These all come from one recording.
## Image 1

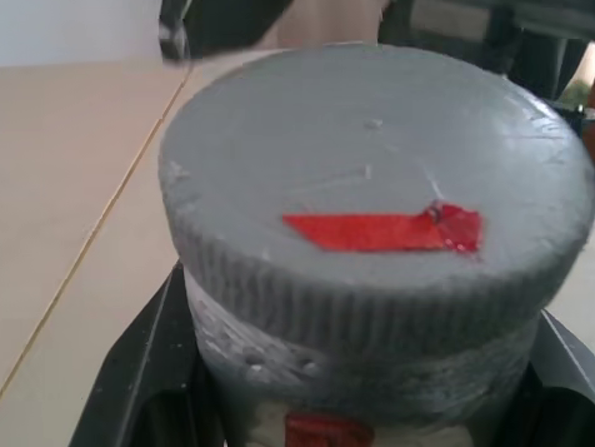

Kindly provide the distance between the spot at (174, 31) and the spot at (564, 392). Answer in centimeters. 7.1 cm
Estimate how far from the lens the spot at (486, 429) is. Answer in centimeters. 6.4 cm
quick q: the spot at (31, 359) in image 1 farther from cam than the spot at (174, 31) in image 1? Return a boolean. true
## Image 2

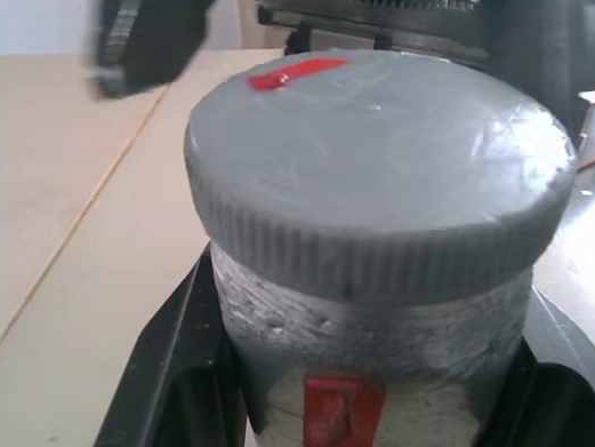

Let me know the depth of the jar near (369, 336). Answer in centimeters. 5.4 cm
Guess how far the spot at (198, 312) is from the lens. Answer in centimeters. 6.7 cm
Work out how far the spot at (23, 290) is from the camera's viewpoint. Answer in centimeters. 31.2 cm
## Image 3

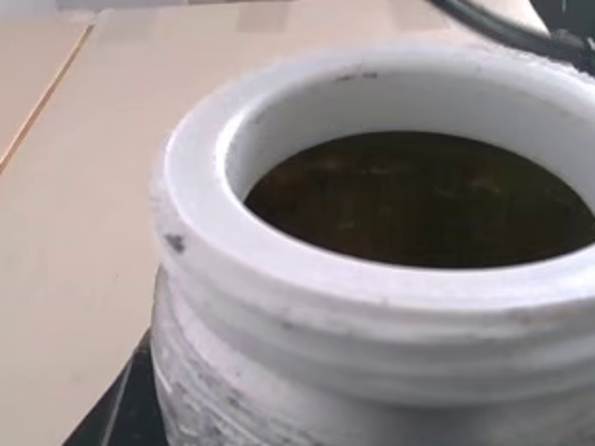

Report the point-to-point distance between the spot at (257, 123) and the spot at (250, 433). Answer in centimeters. 2.6 cm
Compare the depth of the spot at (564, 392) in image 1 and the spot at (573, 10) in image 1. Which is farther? the spot at (573, 10) in image 1
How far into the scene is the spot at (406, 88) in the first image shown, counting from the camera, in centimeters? 6.3 cm
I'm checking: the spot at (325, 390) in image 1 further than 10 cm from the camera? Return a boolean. false
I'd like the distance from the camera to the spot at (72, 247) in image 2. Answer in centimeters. 34.5 cm
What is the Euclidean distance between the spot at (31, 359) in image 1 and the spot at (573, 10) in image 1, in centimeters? 31.3 cm
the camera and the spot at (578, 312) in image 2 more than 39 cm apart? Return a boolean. false
